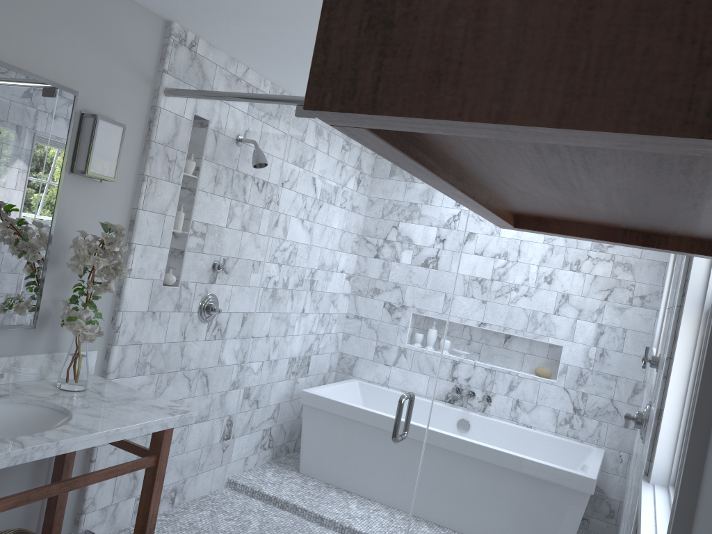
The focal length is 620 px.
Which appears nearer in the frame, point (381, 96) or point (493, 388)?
point (381, 96)

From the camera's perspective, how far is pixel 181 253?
5.81 meters

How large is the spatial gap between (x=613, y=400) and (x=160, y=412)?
15.6ft

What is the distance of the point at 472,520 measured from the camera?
4837mm

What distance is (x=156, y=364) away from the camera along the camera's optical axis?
5262 mm

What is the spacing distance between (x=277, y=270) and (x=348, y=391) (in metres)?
1.38

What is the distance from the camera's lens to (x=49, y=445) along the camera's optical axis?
6.30 ft

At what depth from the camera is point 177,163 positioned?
20.5 feet

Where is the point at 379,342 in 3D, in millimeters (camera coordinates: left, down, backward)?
(-240, 777, -6354)

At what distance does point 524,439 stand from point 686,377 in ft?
13.6

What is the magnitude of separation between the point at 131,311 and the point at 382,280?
2613 mm

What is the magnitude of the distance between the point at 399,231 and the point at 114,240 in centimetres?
485

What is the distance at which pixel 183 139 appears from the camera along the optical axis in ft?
21.0

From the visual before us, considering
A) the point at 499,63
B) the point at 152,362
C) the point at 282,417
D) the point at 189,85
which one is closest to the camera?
the point at 499,63

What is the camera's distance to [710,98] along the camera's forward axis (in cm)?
32

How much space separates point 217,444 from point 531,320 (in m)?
3.26

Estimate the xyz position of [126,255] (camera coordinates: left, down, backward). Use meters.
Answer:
(1.07, -0.05, -2.88)

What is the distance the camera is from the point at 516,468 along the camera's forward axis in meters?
4.95

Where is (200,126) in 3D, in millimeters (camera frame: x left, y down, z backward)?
(1657, -1493, -6573)

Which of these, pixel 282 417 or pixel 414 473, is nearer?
pixel 414 473

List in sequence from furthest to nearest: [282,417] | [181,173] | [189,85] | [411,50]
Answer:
[181,173]
[282,417]
[189,85]
[411,50]

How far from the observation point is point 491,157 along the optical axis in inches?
22.2
